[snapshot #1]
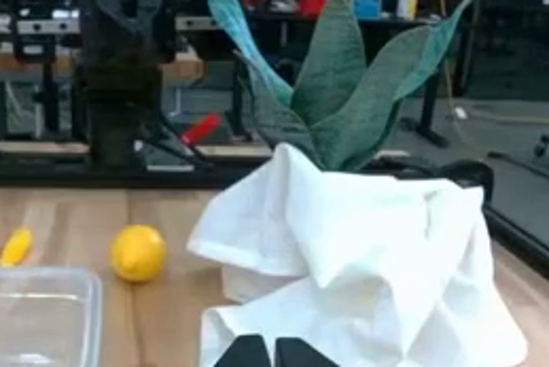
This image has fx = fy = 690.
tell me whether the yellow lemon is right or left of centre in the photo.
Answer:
left
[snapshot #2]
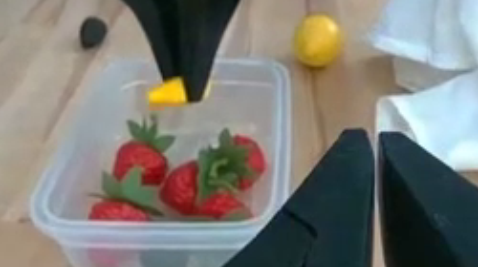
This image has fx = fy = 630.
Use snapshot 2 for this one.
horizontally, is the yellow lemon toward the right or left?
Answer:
right
